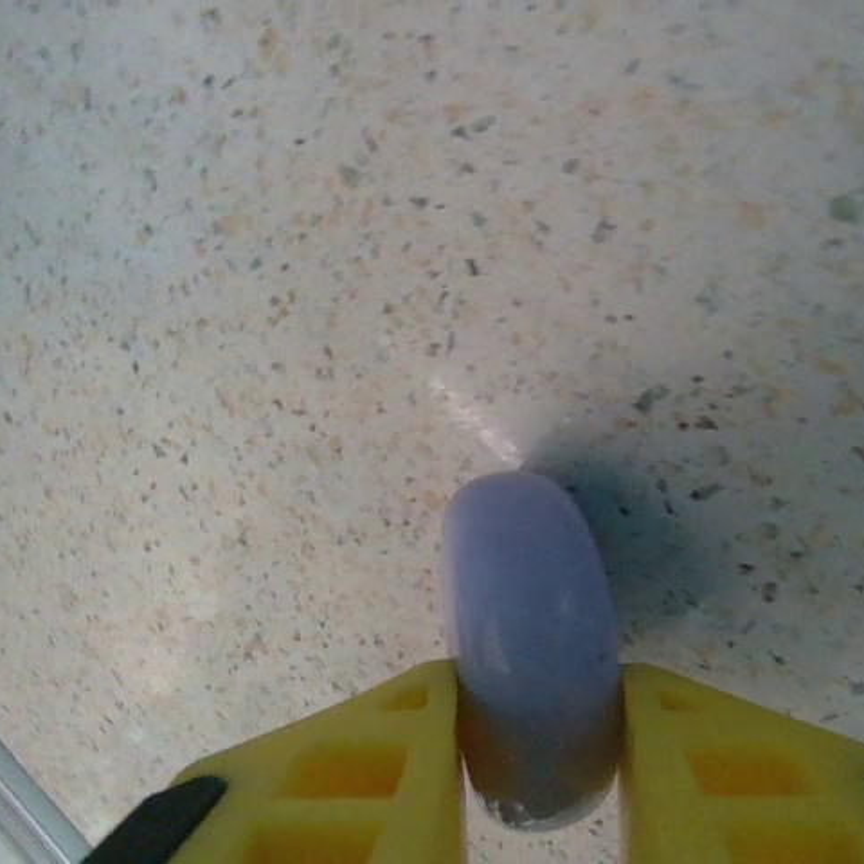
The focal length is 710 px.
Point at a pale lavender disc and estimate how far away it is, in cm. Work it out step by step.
Location: (528, 596)
Opposite edges: (514, 472), (556, 826)
Size in pixels = √((556 - 514)² + (826 - 472)²) = 356 px
Actual size ≈ 4.5 cm
Distance = focal length · actual size / size in pixels = 710 · 4.5 / 356 = 9.0 cm
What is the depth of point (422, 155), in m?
0.110
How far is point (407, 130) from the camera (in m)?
0.110
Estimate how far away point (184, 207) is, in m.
0.140
